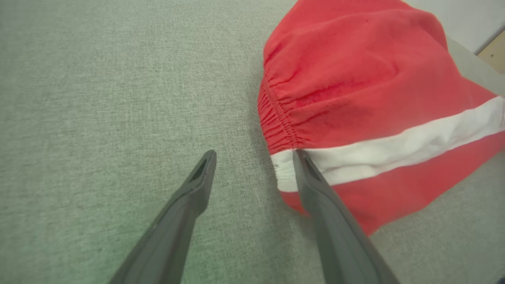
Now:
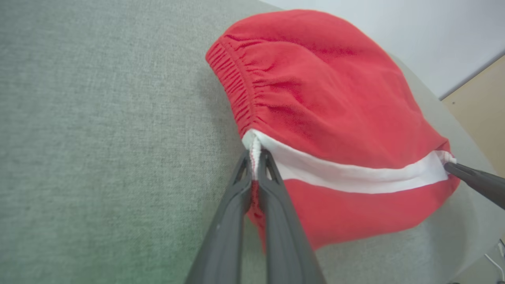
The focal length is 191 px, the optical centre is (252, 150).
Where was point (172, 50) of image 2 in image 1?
[195, 67]
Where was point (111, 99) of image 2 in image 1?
[151, 130]
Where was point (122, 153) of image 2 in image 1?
[172, 182]
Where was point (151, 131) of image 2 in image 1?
[194, 154]
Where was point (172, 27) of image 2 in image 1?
[189, 44]
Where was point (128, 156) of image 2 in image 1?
[179, 183]
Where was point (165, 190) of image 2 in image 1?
[219, 211]
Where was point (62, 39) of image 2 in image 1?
[94, 80]
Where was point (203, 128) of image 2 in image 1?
[241, 142]
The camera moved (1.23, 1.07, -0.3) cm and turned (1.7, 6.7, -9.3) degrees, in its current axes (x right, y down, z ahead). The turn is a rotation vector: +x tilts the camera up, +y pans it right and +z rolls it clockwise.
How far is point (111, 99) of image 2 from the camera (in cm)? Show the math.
Match in image 1: (151, 130)
Lens distortion: small
Corrected for the turn = (151, 130) rotated by (-1.7, -6.7, 9.3) degrees = (126, 115)
Parallax in y = 115 - 99 = 16 px
Pixels from centre = 115 - 150 = -35 px
Depth = (focal length * move down - pixels from centre * move ahead) / parallax = (191 * 1.07 - (-35) * (-0.3)) / 16 = (204.37 - 10.5) / 16 = 193.87 / 16 = 12.1 cm
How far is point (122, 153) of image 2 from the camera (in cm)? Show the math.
Match in image 1: (172, 182)
Lens distortion: small
Corrected for the turn = (172, 182) rotated by (-1.7, -6.7, 9.3) degrees = (139, 174)
Parallax in y = 174 - 153 = 21 px
Pixels from centre = 174 - 150 = 24 px
Depth = (focal length * move down - pixels from centre * move ahead) / parallax = (191 * 1.07 - 24 * (-0.3)) / 21 = (204.37 - (-7.2)) / 21 = 211.57 / 21 = 10.1 cm
